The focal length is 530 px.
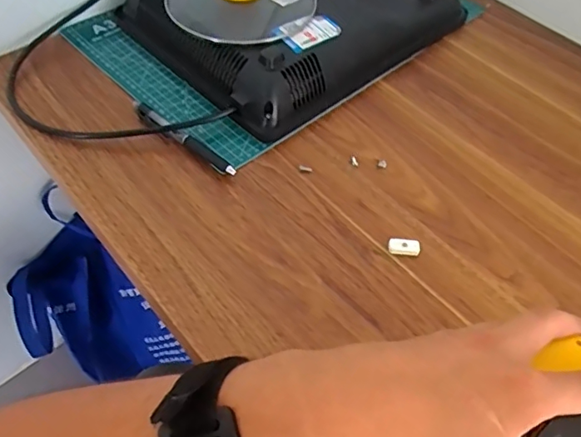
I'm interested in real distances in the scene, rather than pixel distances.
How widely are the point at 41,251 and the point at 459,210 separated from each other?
673 mm

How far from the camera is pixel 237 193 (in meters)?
0.480

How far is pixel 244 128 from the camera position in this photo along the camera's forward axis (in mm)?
529

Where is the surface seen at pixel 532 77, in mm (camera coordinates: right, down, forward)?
(287, -167, 628)

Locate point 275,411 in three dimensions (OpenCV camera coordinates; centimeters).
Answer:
(-0.6, 7.8, 21.3)

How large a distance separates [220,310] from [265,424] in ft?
0.653

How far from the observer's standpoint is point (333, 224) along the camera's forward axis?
0.467 m

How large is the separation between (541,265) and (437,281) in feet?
0.317

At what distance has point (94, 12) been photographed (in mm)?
626

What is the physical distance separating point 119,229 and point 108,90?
0.637 feet

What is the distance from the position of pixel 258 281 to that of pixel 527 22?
0.538 m

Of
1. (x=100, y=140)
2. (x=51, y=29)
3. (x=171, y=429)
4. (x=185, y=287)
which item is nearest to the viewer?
(x=171, y=429)

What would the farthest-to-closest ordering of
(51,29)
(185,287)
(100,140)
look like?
(51,29)
(100,140)
(185,287)

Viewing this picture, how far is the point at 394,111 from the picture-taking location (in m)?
0.567

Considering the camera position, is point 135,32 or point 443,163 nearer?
point 443,163

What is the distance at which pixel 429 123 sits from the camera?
0.561 metres

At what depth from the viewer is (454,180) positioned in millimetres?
512

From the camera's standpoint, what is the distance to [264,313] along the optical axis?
1.340 feet

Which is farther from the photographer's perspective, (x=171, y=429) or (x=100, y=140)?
(x=100, y=140)

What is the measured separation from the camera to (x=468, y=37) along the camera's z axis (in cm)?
66.0

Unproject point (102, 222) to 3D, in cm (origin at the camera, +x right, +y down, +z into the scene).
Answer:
(-16.0, 0.3, 45.1)

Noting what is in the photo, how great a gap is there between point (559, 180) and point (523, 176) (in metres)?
0.036

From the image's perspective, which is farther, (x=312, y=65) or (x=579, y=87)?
(x=579, y=87)
